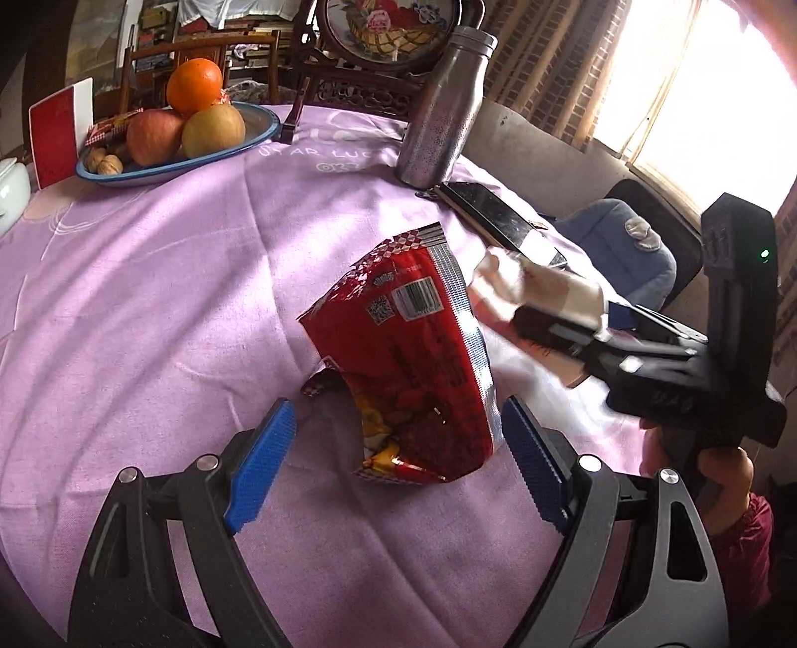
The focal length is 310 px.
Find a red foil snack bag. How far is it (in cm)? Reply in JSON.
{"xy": [397, 327], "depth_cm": 10.8}
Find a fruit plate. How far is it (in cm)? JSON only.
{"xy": [261, 122], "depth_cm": 35.0}
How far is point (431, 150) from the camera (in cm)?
31.5
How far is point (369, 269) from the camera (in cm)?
10.9
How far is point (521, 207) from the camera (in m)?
0.379
